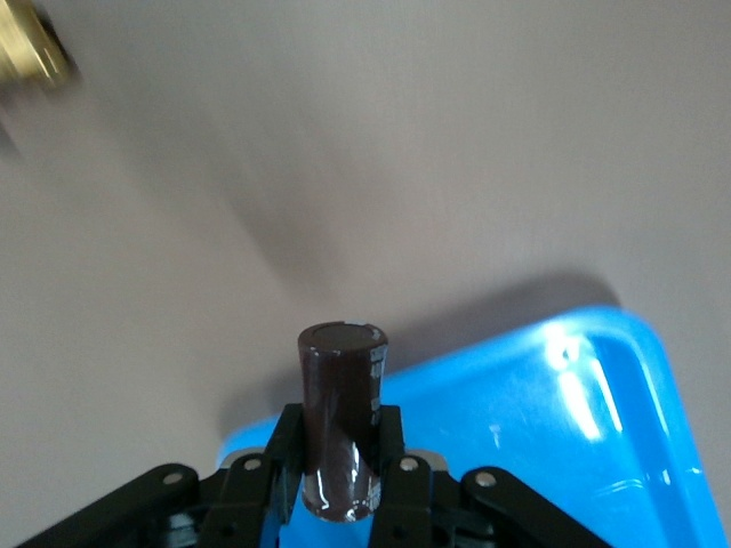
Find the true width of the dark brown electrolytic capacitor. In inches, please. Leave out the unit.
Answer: 0.9
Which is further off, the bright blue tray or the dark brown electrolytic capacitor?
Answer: bright blue tray
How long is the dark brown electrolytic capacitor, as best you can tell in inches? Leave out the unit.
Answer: 2.5
